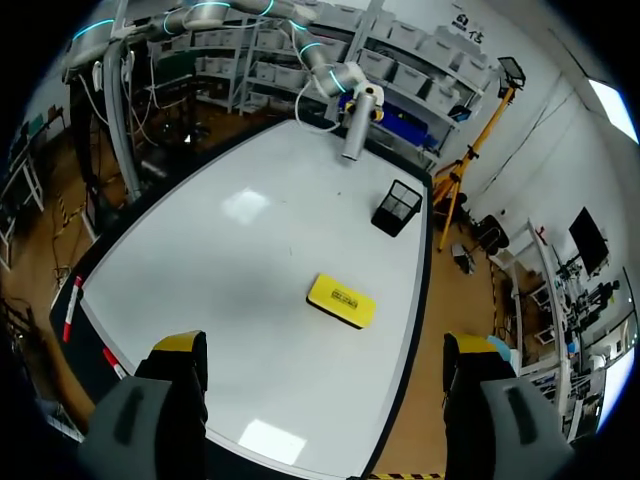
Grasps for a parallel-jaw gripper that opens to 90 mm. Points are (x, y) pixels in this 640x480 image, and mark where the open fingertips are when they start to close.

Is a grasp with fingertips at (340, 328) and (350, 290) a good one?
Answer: Yes

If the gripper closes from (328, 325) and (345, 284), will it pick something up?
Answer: Yes

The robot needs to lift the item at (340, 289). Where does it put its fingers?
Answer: [[322, 323], [339, 279]]

